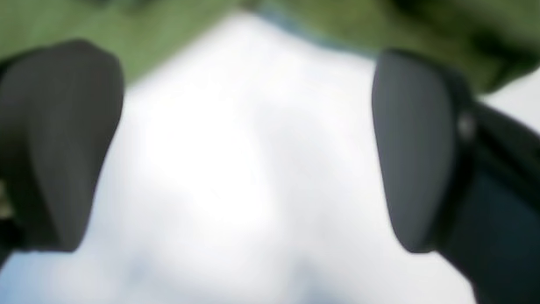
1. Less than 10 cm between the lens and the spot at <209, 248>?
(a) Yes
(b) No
b
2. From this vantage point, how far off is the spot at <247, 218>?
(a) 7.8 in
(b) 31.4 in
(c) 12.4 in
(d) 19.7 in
a
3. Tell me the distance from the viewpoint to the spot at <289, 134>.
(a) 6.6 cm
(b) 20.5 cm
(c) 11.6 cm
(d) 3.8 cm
b
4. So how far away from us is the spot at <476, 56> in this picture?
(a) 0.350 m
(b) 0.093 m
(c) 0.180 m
c
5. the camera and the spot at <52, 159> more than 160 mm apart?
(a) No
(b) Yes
a
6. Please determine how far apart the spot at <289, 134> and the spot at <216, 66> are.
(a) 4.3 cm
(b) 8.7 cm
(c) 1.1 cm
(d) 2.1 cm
a
